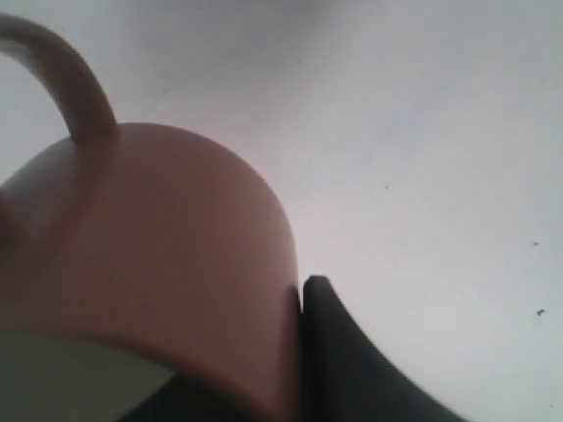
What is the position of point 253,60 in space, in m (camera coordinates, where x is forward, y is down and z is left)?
(0.176, -0.055, 0.010)

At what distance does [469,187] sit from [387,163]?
0.034m

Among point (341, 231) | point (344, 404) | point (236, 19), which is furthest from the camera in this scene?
point (341, 231)

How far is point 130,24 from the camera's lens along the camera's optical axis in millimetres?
172

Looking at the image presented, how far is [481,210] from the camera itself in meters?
0.192

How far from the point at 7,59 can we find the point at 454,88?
0.164 meters

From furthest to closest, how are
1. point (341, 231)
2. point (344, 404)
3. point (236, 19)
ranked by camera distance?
1. point (341, 231)
2. point (236, 19)
3. point (344, 404)

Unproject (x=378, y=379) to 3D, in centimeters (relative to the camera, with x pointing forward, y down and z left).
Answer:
(7.6, 2.5, -1.5)

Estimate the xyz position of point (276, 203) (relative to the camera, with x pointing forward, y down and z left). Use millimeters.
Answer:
(183, -3, 2)

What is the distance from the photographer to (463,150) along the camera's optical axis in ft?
0.609

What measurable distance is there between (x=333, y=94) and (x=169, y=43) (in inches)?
2.47

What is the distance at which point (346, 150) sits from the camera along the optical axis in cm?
18.5

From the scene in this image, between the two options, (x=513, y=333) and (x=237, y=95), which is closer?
(x=237, y=95)

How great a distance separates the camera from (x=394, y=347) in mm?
206

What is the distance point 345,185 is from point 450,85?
54 mm

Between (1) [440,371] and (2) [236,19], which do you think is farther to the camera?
(1) [440,371]

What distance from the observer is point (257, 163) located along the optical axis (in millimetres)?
185

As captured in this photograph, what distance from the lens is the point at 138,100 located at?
0.178 meters

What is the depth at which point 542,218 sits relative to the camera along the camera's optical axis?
0.193m

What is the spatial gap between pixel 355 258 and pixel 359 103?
61 millimetres

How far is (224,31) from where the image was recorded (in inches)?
6.81

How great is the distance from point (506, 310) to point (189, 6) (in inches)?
6.78

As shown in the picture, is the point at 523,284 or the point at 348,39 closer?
the point at 348,39
